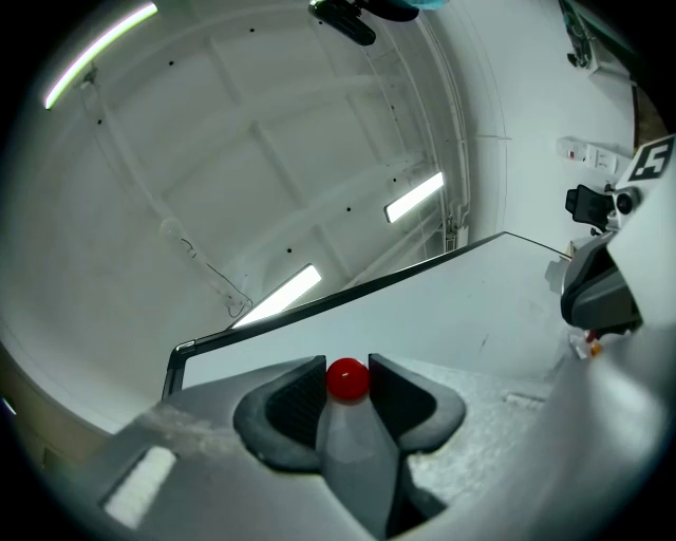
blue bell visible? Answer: no
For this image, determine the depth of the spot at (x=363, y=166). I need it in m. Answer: 2.17 m
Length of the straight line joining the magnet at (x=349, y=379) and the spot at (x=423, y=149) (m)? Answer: 3.87 m
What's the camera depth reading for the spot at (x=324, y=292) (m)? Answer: 2.60 m
